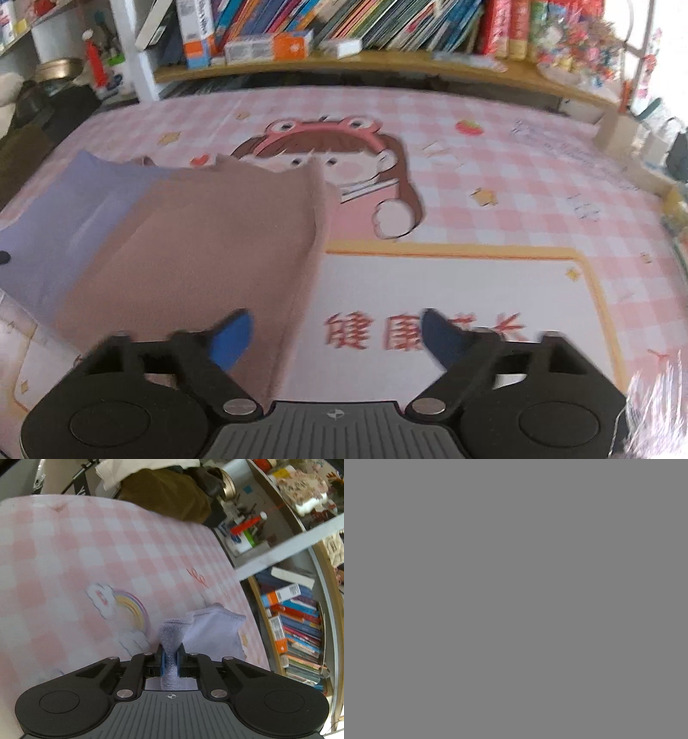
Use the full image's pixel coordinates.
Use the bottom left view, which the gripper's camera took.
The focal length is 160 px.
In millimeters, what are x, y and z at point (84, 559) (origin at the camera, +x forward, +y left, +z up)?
(149, 95, 51)

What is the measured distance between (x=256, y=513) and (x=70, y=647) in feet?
2.715

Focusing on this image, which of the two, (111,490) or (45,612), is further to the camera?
(111,490)

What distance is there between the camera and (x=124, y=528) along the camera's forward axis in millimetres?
206

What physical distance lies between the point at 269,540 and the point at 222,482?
36.5cm

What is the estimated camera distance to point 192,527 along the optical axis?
37.9 cm

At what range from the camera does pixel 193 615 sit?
160 mm

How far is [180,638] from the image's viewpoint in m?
0.137

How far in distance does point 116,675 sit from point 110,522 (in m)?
0.198

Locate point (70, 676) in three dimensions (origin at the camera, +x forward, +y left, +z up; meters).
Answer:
(0.063, 0.051, -0.034)

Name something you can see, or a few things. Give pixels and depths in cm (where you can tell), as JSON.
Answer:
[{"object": "bunched lilac cloth", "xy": [212, 628]}, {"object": "smooth printed cotton bedsheet", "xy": [86, 545], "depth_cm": 15.4}]

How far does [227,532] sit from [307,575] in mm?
330

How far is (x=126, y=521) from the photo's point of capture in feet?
0.700

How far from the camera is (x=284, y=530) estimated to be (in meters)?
0.548

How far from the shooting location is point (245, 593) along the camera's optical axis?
56.4 cm

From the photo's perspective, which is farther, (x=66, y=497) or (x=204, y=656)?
(x=66, y=497)

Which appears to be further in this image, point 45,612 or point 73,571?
point 73,571

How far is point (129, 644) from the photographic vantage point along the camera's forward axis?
15.6 centimetres
